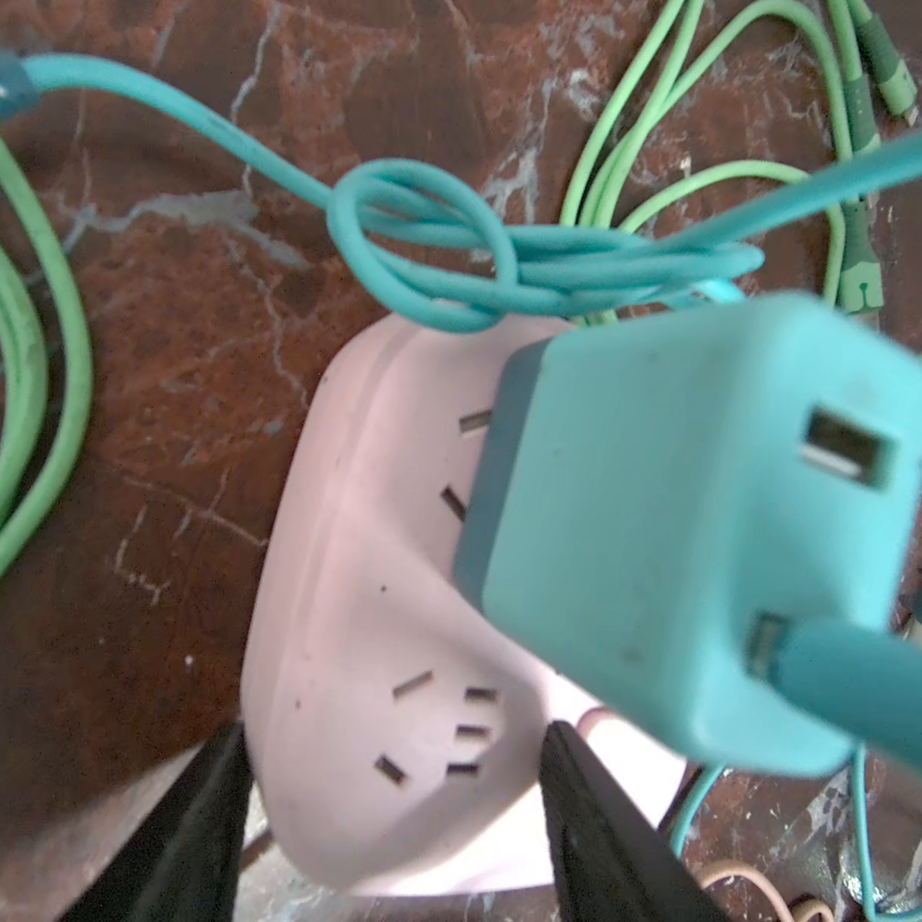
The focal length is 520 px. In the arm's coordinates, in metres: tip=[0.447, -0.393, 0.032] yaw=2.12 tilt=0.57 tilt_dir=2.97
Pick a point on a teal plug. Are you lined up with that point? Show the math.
Teal plug: pixel (692, 542)
Spot straight below the gripper: (390, 757)
Offset right in the image ~ 0.005 m
Offset up in the image ~ 0.047 m
Image right, in the arm's axes = (cos(yaw), sin(yaw)) = (cos(2.12), sin(2.12)) = (-0.522, 0.853)
Image up, in the arm's axes = (-sin(yaw), cos(yaw)) = (-0.853, -0.522)
Move = offset right * image right + offset up * image up = 0.005 * (-0.522, 0.853) + 0.047 * (-0.853, -0.522) = (-0.043, -0.020) m
New position = tip + move = (0.447, -0.393) + (-0.043, -0.020) = (0.404, -0.413) m
Length of the move = sqrt((-0.043)**2 + (-0.020)**2) = 0.047 m
Lined up (within 0.02 m)? 0.047 >= 0.02, so no
